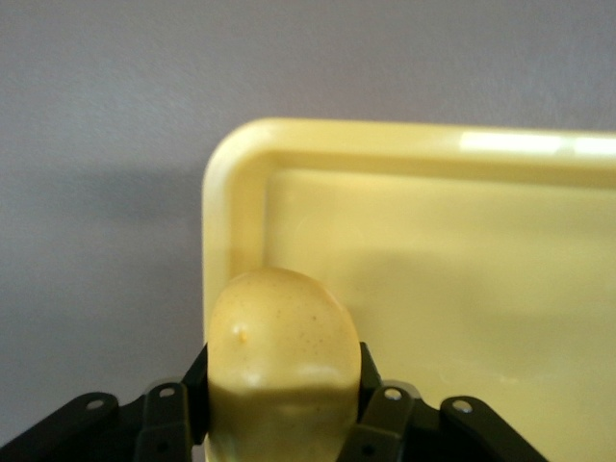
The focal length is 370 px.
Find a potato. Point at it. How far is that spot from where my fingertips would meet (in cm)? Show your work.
Where the fingertips would meet: pixel (287, 376), depth ≈ 16.4 cm
Potato: pixel (285, 356), depth ≈ 12.1 cm
Ahead = object depth − fingertip depth = 12.1 − 16.4 = -4.3 cm
Right of the fingertips ≈ 0.2 cm
Down from the fingertips ≈ -2.3 cm
Total distance = √(ahead² + right² + down²) = √((-4.3)² + 0.2² + (-2.3)²) = 4.9 cm
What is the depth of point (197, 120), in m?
0.210
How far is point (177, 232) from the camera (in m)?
0.226
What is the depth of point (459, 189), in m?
0.196
